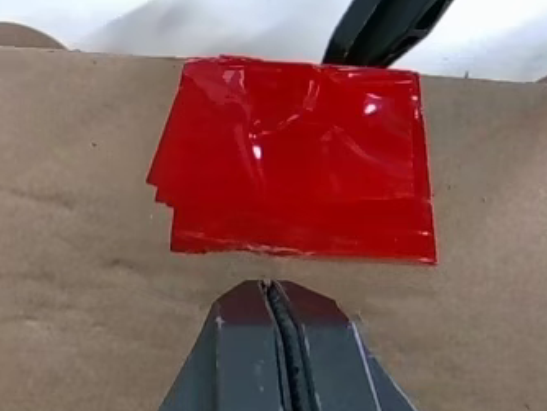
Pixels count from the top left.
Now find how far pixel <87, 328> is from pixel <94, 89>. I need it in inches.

Somewhere around 2.0 in.

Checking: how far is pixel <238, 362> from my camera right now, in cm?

Depth: 6.8 cm.

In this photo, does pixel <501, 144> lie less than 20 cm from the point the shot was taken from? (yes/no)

yes

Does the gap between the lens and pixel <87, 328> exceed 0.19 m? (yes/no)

no

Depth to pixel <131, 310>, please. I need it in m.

0.102 m, roughly.

